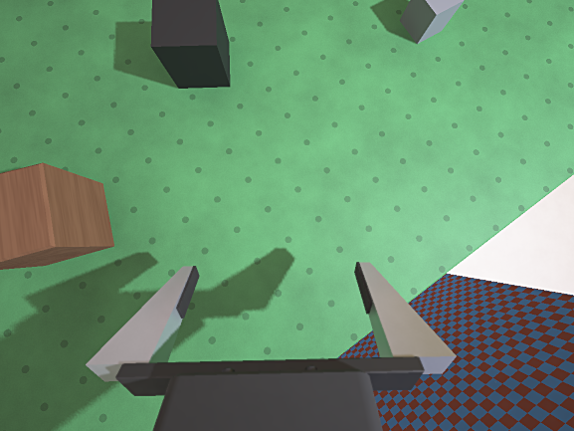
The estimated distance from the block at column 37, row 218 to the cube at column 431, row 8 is 13.2 inches.
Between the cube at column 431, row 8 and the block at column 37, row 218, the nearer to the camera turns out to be the block.
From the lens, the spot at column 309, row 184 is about 8.3 inches away.
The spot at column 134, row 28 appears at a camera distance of 8.9 inches.
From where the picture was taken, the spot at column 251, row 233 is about 8.1 inches away.
